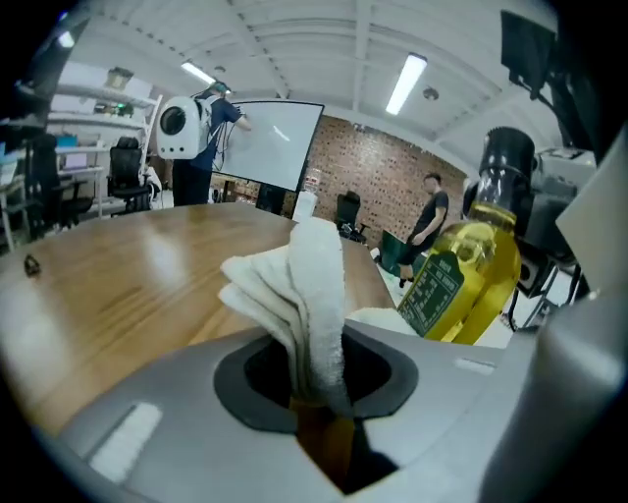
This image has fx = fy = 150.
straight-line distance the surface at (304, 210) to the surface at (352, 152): 1.50 metres
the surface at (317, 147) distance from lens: 2.63 metres
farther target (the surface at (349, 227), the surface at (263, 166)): the surface at (349, 227)
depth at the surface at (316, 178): 2.56 metres
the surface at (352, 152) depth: 2.55 metres
